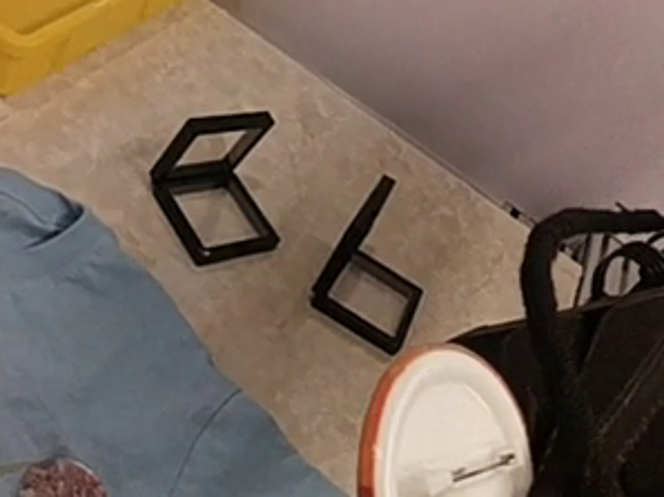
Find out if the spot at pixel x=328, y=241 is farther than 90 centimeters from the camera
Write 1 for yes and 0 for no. 0
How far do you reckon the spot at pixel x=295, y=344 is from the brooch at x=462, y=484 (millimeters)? 413 millimeters
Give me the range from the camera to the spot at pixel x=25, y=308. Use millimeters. 428 millimeters
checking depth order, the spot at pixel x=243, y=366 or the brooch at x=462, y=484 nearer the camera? The brooch at x=462, y=484
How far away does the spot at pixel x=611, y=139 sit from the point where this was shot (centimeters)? 74.8 centimeters
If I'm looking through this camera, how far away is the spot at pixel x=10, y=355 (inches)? 15.9 inches
